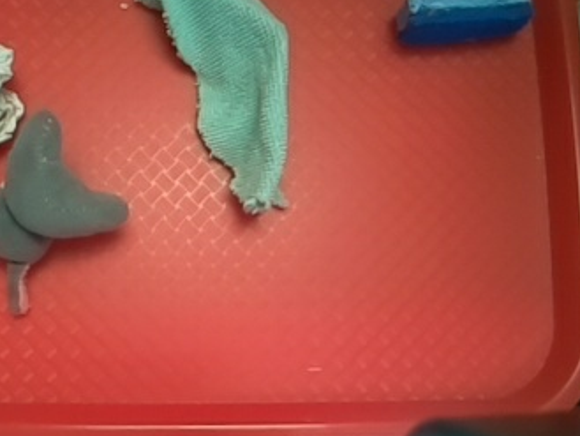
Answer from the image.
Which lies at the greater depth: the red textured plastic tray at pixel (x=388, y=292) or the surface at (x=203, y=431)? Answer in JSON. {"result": "red textured plastic tray at pixel (x=388, y=292)"}
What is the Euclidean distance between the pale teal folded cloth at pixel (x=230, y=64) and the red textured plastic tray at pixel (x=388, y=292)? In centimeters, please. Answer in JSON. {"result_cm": 13.4}
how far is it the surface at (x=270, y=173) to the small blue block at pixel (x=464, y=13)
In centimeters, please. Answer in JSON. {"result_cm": 13.0}
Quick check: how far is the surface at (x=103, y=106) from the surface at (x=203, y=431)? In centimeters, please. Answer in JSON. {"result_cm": 16.5}
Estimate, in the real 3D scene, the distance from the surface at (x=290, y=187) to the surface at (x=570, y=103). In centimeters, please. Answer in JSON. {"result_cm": 15.1}
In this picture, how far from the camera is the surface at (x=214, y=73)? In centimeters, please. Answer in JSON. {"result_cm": 28.9}
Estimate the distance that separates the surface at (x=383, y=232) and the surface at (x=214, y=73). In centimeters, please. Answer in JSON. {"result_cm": 11.4}
